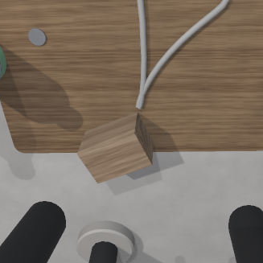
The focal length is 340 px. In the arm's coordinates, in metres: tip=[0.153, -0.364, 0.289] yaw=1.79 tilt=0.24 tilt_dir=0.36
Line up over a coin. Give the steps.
Coin: pixel (37, 36)
Where the gripper would land: (158, 24)
Offset right in the picture ≈ -0.131 m
Offset up in the picture ≈ -0.012 m
Picture right, in the arm's axes = (cos(yaw), sin(yaw)) = (cos(1.79), sin(1.79)) = (-0.217, 0.976)
Picture up, in the arm's axes = (-sin(yaw), cos(yaw)) = (-0.976, -0.217)
Move = offset right × picture right + offset up × picture up = -0.131 × (-0.217, 0.976) + (-0.012) × (-0.976, -0.217) = (0.040, -0.125) m
Target = tip + move = (0.153, -0.364) + (0.040, -0.125) = (0.193, -0.489) m
Distance to move = √(0.040² + (-0.125)²) = 0.131 m
Lined up before moving (within 0.02 m)? 0.131 ≥ 0.02, so no
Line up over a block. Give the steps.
Block: pixel (117, 148)
Where the gripper would land: (158, 24)
Offset right in the picture ≈ -0.049 m
Offset up in the picture ≈ -0.125 m
Picture right, in the arm's axes = (cos(yaw), sin(yaw)) = (cos(1.79), sin(1.79)) = (-0.217, 0.976)
Picture up, in the arm's axes = (-sin(yaw), cos(yaw)) = (-0.976, -0.217)
Move = offset right × picture right + offset up × picture up = -0.049 × (-0.217, 0.976) + (-0.125) × (-0.976, -0.217) = (0.133, -0.021) m
Target = tip + move = (0.153, -0.364) + (0.133, -0.021) = (0.286, -0.385) m
Distance to move = √(0.133² + (-0.021)²) = 0.135 m
Lined up before moving (within 0.02 m)? 0.135 ≥ 0.02, so no
